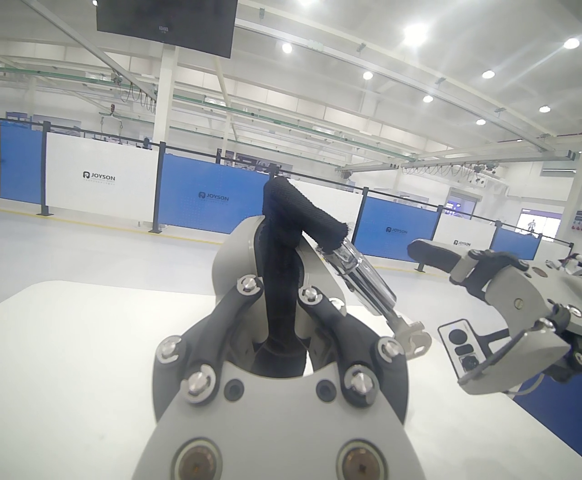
Prompt: Determine the additional camera distance of point (98,113) over point (232,3). Report lengths in centimeters. Use a full sentence.
Response: From the camera, point (98,113) is more distant than point (232,3) by 212 cm.

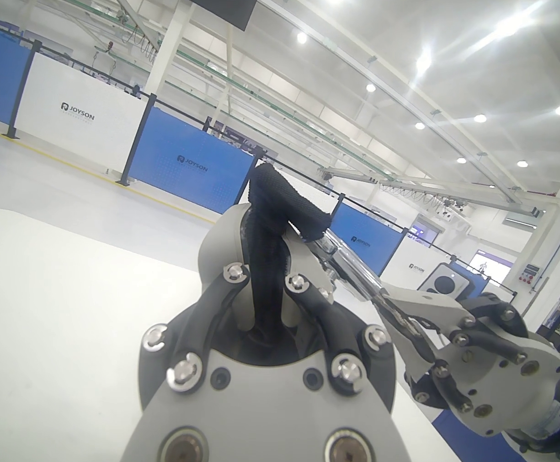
Prompt: Determine the additional camera distance of point (112,46) over point (298,264). Report lengths in centimeters. Use a full sentence.
Response: From the camera, point (112,46) is more distant than point (298,264) by 380 cm.

